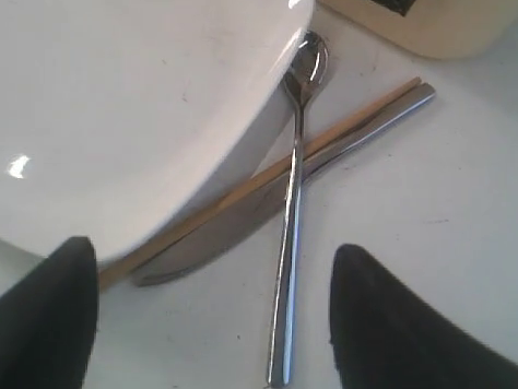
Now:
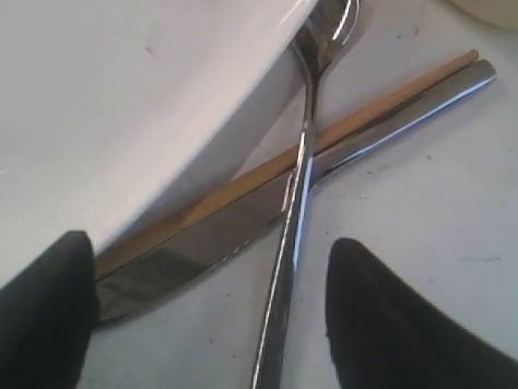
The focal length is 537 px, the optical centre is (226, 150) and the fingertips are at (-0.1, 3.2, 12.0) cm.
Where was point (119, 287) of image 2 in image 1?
[179, 252]
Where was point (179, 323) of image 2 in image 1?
[221, 274]
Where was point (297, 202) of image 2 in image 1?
[294, 192]
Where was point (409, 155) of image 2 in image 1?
[375, 154]
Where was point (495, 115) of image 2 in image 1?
[437, 121]
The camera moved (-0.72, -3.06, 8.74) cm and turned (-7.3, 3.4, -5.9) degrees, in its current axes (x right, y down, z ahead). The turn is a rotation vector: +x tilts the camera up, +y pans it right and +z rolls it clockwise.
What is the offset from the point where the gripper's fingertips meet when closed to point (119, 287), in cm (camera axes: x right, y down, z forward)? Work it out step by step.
Same point in image 1: (179, 252)
Lens distortion: small
With the camera's turn undone = (179, 252) rotated by (7.3, -3.4, 5.9) degrees = (141, 176)
Disparity in y = 176 - 287 = -111 px
Pixels from centre = 176 - 150 = 26 px
Depth = (focal length * move down - pixels from centre * move ahead) / disparity = (537 * (-3.06) - 26 * 8.74) / (-111) = (-1643.22 - 227.24) / (-111) = -1870.46 / (-111) = 16.9 cm
Right of the camera = (x - centre x) * depth / focal length = (119 - 226) * 16.9 / 537 = -3.4 cm
Down from the camera = (y - centre y) * depth / focal length = (287 - 150) * 16.9 / 537 = 4.3 cm
From the fingertips = (right, down, depth) - fingertips = (-3.4, 4.3, 16.9) - (-0.1, 3.2, 12.0) = (-3.3, 1.1, 4.9) cm
Between the fingers? no
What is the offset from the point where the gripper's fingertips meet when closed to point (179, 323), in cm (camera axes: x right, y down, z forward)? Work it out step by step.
Same point in image 1: (221, 274)
Lens distortion: small
With the camera's turn undone = (221, 274) rotated by (7.3, -3.4, 5.9) degrees = (180, 201)
Disparity in y = 201 - 323 = -122 px
Pixels from centre = 201 - 150 = 51 px
Depth = (focal length * move down - pixels from centre * move ahead) / disparity = (537 * (-3.06) - 51 * 8.74) / (-122) = (-1643.22 - 445.74) / (-122) = -2088.96 / (-122) = 17.1 cm
Right of the camera = (x - centre x) * depth / focal length = (179 - 226) * 17.1 / 537 = -1.5 cm
Down from the camera = (y - centre y) * depth / focal length = (323 - 150) * 17.1 / 537 = 5.5 cm
From the fingertips = (right, down, depth) - fingertips = (-1.5, 5.5, 17.1) - (-0.1, 3.2, 12.0) = (-1.4, 2.3, 5.1) cm
Between the fingers? no
